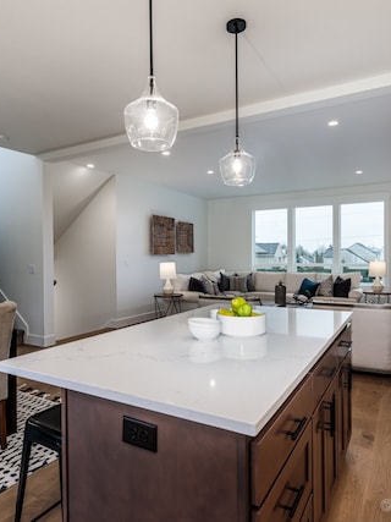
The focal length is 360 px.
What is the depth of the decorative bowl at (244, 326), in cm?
168.0
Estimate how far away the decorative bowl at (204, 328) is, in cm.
161.5
